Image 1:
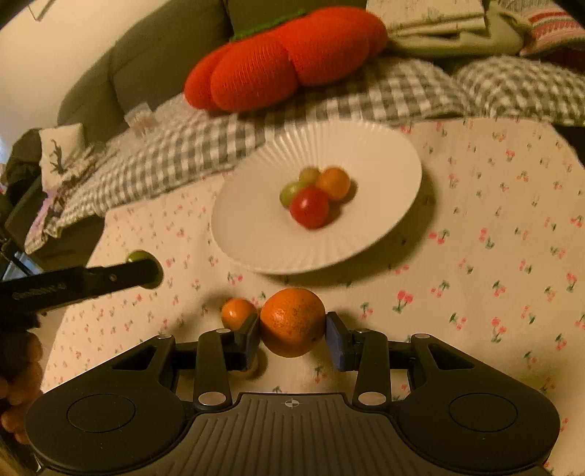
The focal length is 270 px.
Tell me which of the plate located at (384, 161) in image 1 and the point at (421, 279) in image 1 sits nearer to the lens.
The point at (421, 279) in image 1

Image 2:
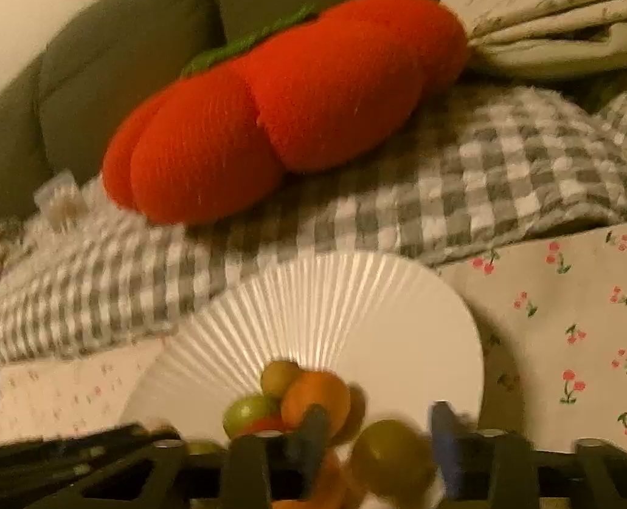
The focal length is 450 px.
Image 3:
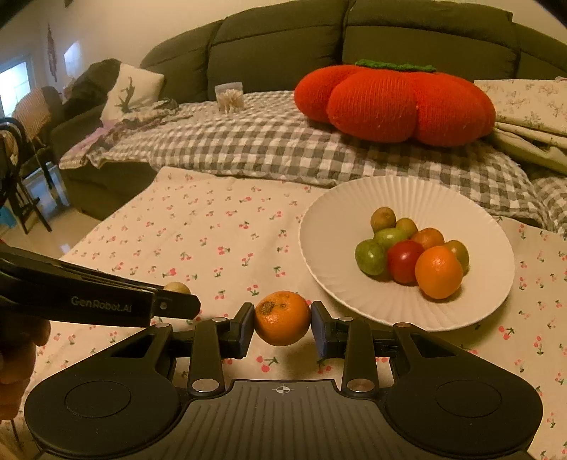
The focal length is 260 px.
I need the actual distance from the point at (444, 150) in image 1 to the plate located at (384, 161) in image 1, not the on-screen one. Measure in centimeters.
Approx. 8.7 cm

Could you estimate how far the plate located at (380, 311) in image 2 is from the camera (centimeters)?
Approx. 24.5 cm

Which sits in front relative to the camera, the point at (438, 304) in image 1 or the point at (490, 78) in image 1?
The point at (438, 304) in image 1

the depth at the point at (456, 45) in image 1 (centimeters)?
Approx. 30.5 cm

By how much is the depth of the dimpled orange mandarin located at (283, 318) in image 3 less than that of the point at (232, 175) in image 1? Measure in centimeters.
18.5 cm

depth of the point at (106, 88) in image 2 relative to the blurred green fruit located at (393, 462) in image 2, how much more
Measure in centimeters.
Approx. 76.7 cm

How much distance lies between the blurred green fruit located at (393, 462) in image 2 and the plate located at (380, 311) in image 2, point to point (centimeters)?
Approx. 11.5 cm

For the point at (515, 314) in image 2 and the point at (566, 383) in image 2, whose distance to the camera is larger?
The point at (515, 314) in image 2

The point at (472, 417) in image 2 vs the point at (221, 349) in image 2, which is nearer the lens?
The point at (472, 417) in image 2

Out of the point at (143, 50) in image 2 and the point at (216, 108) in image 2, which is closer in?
The point at (216, 108) in image 2

